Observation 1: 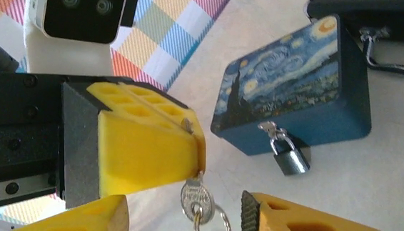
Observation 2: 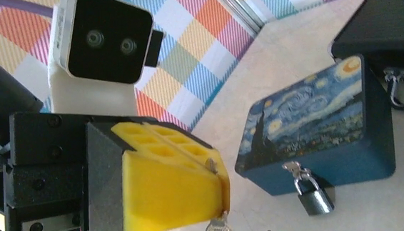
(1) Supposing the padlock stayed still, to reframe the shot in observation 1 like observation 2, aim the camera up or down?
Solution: up
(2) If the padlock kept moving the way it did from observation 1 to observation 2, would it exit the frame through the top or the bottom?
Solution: the bottom
